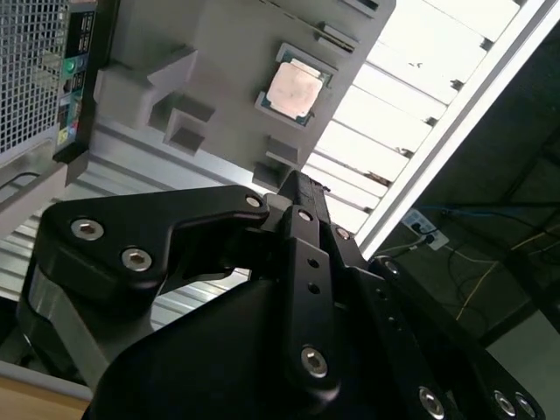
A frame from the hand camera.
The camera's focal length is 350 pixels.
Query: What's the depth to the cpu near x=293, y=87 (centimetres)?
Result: From the viewpoint of this photo, the cpu near x=293, y=87 is 31.7 centimeters away.
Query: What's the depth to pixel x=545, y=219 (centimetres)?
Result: From the viewpoint of this photo, pixel x=545, y=219 is 131.0 centimeters away.
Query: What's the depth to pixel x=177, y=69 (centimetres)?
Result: From the viewpoint of this photo, pixel x=177, y=69 is 28.2 centimeters away.
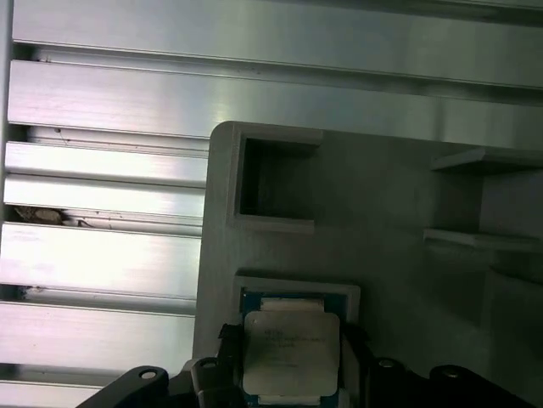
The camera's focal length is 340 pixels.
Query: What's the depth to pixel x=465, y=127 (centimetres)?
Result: From the viewpoint of this photo, pixel x=465, y=127 is 16.7 centimeters away.
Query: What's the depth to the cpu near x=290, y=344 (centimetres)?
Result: From the viewpoint of this photo, the cpu near x=290, y=344 is 14.4 centimeters away.
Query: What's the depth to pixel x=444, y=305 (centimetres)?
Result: From the viewpoint of this photo, pixel x=444, y=305 is 16.4 centimeters away.
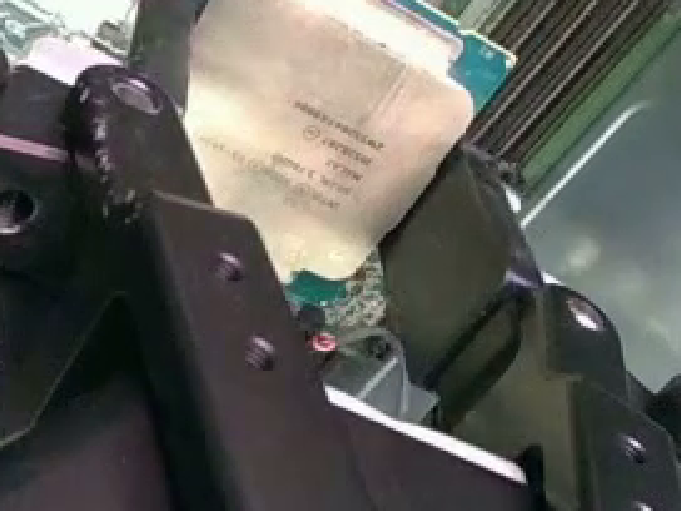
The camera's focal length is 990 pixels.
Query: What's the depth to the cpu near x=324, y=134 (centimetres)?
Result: From the viewpoint of this photo, the cpu near x=324, y=134 is 14.4 centimeters away.
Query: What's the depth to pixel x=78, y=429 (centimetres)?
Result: From the viewpoint of this photo, pixel x=78, y=429 is 7.3 centimeters away.
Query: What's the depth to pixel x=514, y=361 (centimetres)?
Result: From the viewpoint of this photo, pixel x=514, y=361 is 11.8 centimeters away.
